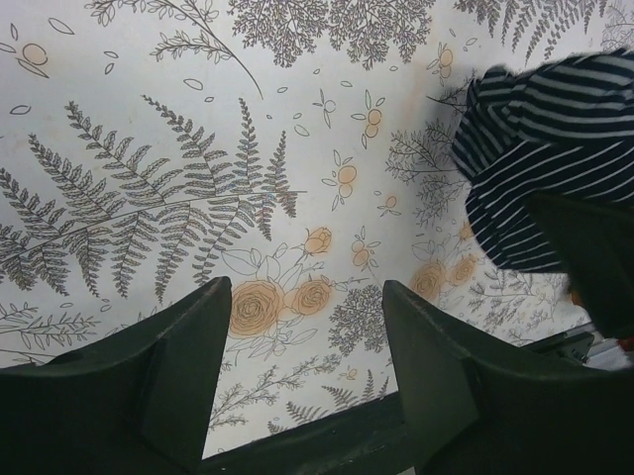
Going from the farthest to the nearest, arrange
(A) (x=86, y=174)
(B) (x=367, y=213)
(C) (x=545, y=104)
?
(B) (x=367, y=213), (C) (x=545, y=104), (A) (x=86, y=174)

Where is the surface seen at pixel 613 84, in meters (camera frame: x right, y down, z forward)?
(0.139, -0.071, 0.175)

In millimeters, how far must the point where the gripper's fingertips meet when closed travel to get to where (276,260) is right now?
84

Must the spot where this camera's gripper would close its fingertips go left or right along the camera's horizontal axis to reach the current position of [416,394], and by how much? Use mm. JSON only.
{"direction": "right", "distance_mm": 30}

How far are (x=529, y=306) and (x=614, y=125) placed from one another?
0.279m

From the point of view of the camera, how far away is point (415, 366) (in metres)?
0.103

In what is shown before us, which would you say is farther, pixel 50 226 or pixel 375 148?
pixel 375 148

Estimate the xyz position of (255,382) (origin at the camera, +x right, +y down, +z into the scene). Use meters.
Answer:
(-0.036, 0.095, 0.259)

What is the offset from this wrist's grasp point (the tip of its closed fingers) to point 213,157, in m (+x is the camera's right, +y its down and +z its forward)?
(-0.045, -0.059, 0.040)

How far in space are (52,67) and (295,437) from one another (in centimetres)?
28.4

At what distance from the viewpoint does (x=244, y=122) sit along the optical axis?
191mm

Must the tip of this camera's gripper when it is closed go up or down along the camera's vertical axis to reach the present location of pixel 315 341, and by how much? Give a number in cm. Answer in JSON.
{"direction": "down", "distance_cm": 5.3}

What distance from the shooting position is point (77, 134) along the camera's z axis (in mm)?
159

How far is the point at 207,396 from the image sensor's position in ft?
0.385

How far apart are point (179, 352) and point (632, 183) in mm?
213

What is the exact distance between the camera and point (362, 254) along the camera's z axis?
26.3 centimetres

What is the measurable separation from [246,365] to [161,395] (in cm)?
17.5

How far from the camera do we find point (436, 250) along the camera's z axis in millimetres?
300

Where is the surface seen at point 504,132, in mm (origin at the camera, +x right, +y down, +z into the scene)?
(108, -60, 212)

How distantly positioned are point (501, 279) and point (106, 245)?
0.332 m

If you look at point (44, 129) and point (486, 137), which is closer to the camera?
point (44, 129)

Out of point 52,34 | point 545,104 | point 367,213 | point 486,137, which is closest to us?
point 52,34

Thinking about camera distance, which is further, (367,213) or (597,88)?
(367,213)

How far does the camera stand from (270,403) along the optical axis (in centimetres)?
27.4

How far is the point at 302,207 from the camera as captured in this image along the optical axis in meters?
0.226

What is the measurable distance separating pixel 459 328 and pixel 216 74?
0.149 meters

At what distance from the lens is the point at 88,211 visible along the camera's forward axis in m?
0.172
